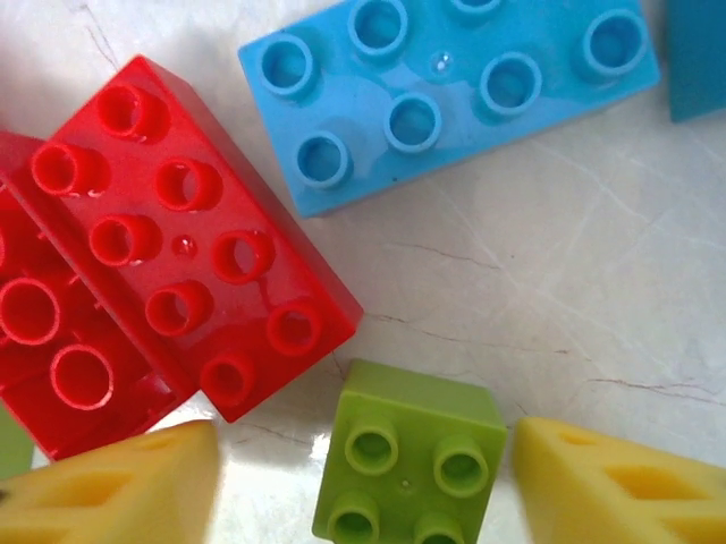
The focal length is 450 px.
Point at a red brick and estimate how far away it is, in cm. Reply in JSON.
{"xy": [194, 238], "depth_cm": 8.2}
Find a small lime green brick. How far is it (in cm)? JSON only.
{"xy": [411, 459], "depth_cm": 8.2}
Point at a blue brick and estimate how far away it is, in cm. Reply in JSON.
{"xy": [454, 92], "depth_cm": 7.3}
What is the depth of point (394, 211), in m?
0.10
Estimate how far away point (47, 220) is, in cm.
8.1
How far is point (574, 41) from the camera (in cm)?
7.0
